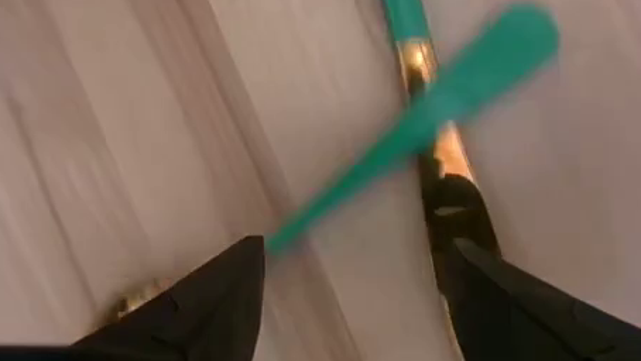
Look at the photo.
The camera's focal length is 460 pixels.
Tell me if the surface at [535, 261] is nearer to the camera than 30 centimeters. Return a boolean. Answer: True
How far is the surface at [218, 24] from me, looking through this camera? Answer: 14.0 centimeters.
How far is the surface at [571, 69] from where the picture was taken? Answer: 12.8 centimeters.
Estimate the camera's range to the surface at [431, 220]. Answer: 12.9 centimeters.
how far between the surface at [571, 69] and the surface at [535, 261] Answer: 5.6 centimeters.
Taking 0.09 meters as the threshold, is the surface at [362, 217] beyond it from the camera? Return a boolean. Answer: True
